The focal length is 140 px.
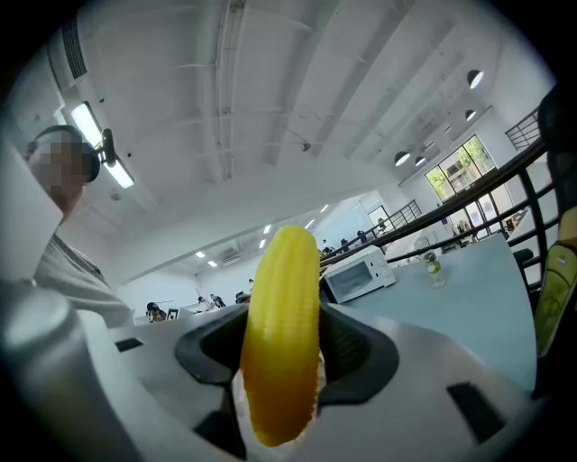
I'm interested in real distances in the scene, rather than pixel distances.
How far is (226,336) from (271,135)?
123.86 inches

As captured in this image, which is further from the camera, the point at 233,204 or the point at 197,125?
the point at 233,204

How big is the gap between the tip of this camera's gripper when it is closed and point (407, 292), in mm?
769

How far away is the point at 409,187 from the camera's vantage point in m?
4.91

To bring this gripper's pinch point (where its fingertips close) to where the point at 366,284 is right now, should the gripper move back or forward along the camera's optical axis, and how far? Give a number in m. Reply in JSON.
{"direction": "forward", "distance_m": 0.718}

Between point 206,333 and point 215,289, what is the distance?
20.178 feet

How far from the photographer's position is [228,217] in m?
2.43

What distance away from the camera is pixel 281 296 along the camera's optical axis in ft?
0.26

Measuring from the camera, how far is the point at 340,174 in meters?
3.88

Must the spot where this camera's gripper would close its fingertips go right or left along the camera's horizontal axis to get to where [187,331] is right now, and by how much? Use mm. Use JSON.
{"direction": "left", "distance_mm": 38}

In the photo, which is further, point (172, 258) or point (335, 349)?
point (172, 258)

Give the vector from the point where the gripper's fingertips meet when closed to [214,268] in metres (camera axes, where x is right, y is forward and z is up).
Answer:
(-3.113, 5.105, -1.376)

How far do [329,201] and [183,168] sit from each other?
3.26 m

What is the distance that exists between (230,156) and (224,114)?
2.663ft

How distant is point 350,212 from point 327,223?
110.1 centimetres

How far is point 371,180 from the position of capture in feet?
14.29

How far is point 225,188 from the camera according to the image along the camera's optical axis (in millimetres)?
2601

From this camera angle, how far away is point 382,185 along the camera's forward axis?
4.56 meters

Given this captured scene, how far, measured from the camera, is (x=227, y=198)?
2544mm

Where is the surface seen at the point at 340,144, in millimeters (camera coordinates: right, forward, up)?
(1510, 3423, 2616)

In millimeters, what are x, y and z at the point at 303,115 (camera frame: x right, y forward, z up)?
(298, 2229, 2412)

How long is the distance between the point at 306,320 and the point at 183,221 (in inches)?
112.59

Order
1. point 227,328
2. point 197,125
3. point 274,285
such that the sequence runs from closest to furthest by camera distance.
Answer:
point 227,328, point 274,285, point 197,125

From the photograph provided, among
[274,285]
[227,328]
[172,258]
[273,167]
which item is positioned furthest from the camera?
[273,167]

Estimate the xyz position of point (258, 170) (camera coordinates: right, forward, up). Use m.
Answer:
(-0.708, 2.970, 1.479)

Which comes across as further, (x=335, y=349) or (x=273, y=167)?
(x=273, y=167)

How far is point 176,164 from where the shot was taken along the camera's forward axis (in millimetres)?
1739
